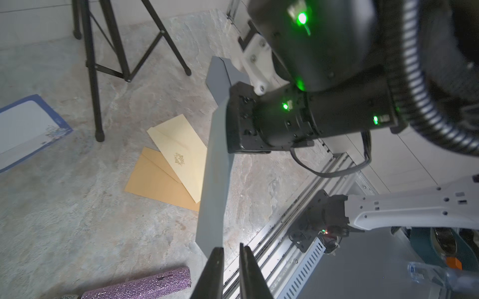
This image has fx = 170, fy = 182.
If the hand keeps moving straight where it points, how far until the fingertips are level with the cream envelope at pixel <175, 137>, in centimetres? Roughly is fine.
Roughly 36 cm
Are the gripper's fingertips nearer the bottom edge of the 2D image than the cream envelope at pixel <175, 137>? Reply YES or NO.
YES
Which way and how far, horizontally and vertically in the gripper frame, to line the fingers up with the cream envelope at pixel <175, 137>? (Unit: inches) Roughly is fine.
6 in left and 3 in down
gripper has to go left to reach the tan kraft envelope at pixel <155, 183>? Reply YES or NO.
YES
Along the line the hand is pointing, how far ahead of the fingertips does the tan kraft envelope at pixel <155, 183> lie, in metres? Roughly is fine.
Roughly 0.27 m
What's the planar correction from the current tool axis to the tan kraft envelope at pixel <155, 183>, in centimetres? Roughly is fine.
18 cm left and 14 cm down
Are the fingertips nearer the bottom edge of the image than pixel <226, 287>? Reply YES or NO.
NO
